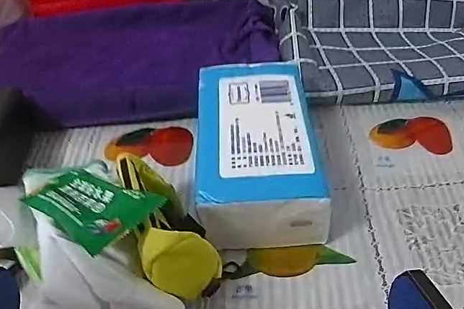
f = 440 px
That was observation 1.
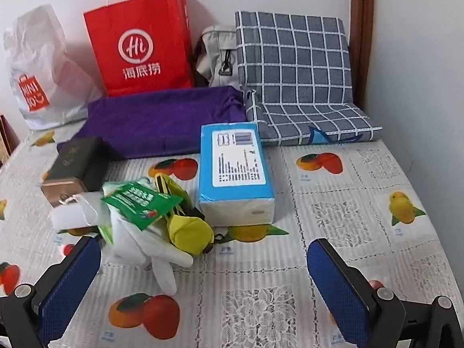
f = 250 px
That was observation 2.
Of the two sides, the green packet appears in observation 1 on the left.
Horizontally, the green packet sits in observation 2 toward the left.
